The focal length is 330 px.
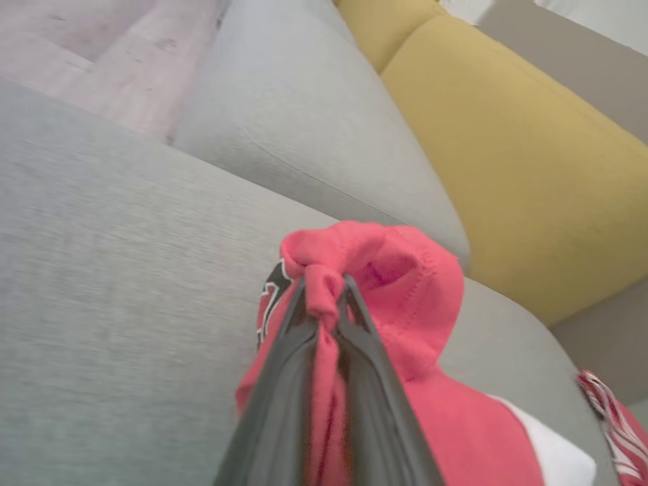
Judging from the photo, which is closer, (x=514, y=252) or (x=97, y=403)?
(x=97, y=403)

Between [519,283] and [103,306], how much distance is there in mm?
725

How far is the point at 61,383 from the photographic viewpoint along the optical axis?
11.9 cm

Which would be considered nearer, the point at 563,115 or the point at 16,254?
the point at 16,254

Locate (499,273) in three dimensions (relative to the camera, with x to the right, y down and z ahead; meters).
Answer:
(0.364, 0.064, 0.681)

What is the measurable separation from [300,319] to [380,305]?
3.5 cm

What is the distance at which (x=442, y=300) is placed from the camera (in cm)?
10.1

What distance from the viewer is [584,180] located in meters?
0.602

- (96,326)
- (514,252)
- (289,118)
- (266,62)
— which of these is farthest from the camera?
(514,252)

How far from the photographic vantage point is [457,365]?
0.914ft

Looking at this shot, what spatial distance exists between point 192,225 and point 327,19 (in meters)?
1.345

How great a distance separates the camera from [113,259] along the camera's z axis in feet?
0.535

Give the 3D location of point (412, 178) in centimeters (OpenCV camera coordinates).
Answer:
(16.9, -12.2, 63.5)

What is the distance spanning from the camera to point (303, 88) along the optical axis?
59.2 centimetres

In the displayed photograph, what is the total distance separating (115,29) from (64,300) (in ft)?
4.225

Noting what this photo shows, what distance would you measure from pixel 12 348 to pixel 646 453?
0.622 metres

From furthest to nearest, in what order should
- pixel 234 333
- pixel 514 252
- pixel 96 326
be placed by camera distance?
pixel 514 252, pixel 234 333, pixel 96 326

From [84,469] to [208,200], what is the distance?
0.173m

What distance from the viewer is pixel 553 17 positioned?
1162 mm

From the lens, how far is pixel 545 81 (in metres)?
0.798

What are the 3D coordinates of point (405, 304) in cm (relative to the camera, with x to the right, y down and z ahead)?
(2.6, 1.9, 10.4)

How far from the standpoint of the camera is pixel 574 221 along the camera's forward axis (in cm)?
59.7

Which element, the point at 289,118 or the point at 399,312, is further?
the point at 289,118
